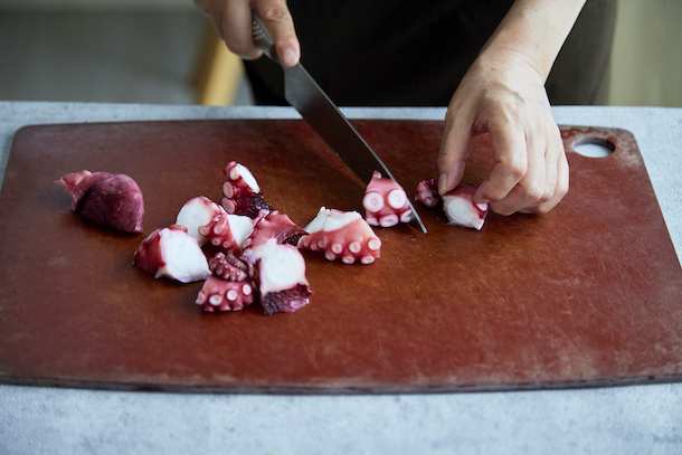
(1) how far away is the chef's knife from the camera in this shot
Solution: 765 mm
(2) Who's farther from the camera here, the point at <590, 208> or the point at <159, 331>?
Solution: the point at <590, 208>
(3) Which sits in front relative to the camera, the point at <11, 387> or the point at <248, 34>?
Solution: the point at <11, 387>
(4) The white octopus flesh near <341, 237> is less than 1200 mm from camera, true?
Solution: yes
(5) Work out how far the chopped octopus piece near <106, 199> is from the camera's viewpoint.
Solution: 696 mm
